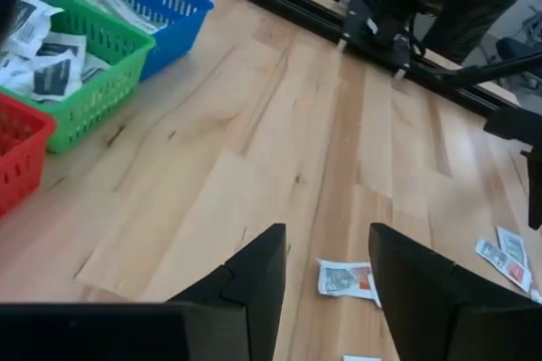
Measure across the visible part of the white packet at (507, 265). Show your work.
Physical size ≈ 6.7 cm
Edges: (477, 243), (530, 283)
Size in the image = √((530 - 477)² + (283 - 243)²) = 66 px
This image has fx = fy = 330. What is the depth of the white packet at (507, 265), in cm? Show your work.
Depth = focal length × physical size / size in the image = 330 × 6.7 / 66 = 33.5 cm
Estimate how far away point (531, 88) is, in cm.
228.9
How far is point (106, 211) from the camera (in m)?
0.220
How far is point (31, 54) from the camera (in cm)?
23.9
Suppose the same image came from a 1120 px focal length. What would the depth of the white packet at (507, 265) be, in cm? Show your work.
Depth = focal length × physical size / size in the image = 1120 × 6.7 / 66 = 113.7 cm
